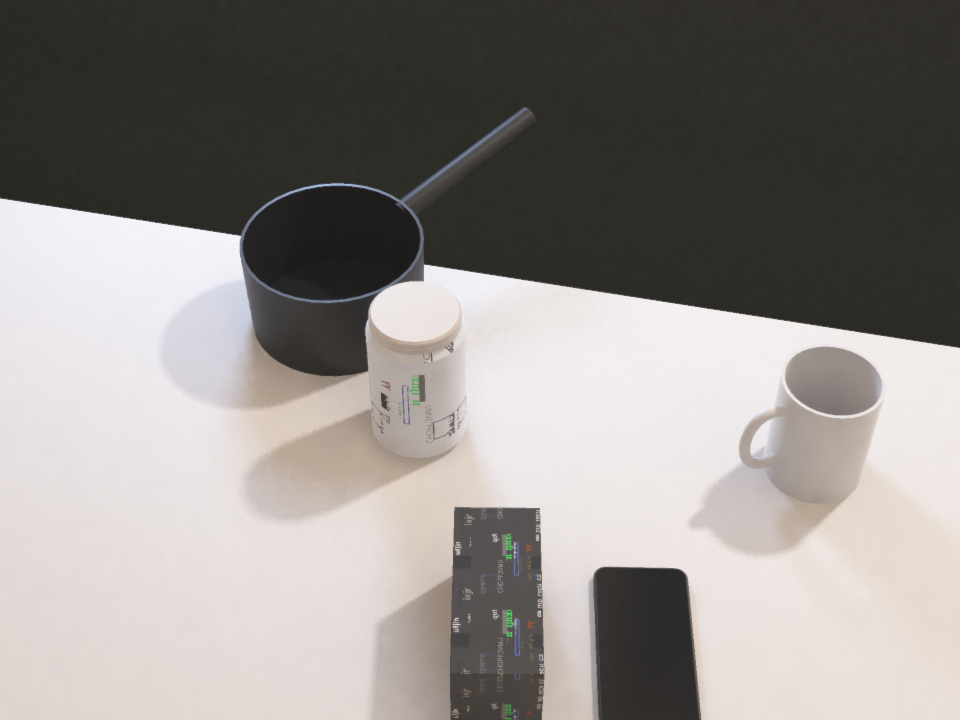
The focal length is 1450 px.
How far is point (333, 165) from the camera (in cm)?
179.4
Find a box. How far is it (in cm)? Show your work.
Location: (496, 615)
Edge pixels: (451, 613), (542, 613)
Apparent span = 542 - 451 = 91 px
Real span ≈ 6.6 cm
Depth = focal length · real span / apparent span = 1450 · 6.6 / 91 = 105.2 cm
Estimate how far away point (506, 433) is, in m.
1.298
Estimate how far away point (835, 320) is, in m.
1.784
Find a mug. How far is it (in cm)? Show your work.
Location: (814, 439)
Edge pixels: (780, 490), (863, 355)
Apparent span = √((863 - 780)² + (490 - 355)²) = 158 px
Real span ≈ 13.4 cm
Depth = focal length · real span / apparent span = 1450 · 13.4 / 158 = 123.0 cm
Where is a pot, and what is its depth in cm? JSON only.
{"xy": [342, 258], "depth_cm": 145.9}
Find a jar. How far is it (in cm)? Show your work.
Location: (417, 369)
Edge pixels: (415, 281), (415, 457)
Apparent span = 457 - 281 = 176 px
Real span ≈ 15.6 cm
Depth = focal length · real span / apparent span = 1450 · 15.6 / 176 = 128.5 cm
